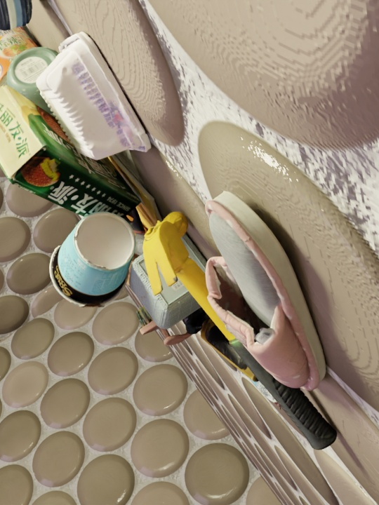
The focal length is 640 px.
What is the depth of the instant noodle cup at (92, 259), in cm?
83.8
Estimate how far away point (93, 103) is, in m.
0.680
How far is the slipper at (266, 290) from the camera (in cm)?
55.5
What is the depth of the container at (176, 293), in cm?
82.5
